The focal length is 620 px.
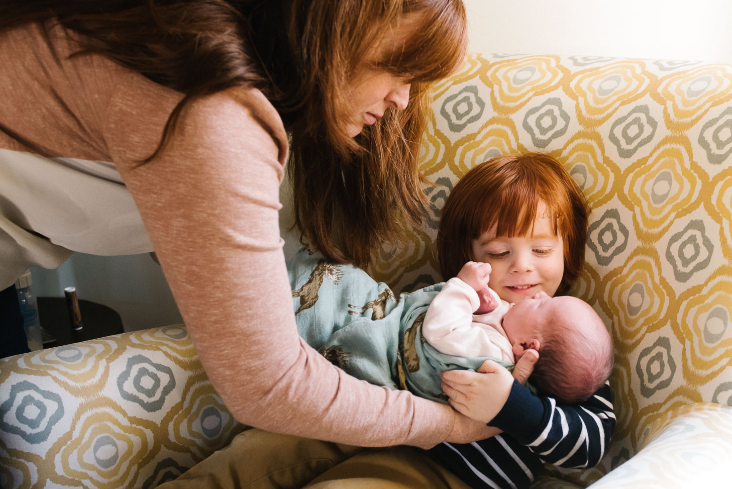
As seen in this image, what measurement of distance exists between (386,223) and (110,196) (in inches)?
17.7

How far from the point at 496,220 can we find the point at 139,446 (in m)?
0.63

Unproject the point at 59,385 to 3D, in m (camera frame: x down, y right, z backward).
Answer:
(0.20, -0.43, -0.86)

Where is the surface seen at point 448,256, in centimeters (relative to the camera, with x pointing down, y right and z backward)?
(2, 14, -104)

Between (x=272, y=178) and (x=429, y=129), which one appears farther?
(x=429, y=129)

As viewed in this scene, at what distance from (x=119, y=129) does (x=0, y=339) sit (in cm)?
57

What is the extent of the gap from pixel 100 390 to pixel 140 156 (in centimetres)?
48

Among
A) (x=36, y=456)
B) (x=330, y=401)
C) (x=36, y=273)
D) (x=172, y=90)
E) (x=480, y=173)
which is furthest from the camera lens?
(x=36, y=273)

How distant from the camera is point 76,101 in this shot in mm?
593

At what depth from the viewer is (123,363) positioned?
0.91 metres

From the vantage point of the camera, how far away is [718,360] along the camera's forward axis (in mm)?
772

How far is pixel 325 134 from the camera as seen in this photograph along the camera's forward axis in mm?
885

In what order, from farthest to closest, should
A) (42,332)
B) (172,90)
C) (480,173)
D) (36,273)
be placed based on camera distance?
(36,273), (42,332), (480,173), (172,90)

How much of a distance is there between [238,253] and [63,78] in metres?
0.25

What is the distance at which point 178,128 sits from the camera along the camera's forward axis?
0.52 m

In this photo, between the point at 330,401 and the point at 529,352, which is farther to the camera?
the point at 529,352

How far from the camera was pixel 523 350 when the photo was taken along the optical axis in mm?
898

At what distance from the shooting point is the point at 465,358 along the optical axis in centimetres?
86

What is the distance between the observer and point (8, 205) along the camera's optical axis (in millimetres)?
689

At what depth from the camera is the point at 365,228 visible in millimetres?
1016

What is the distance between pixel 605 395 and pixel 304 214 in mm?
530

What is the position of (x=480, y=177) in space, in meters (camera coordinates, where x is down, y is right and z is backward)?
(-0.11, 0.18, -0.98)

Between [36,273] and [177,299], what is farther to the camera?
[36,273]
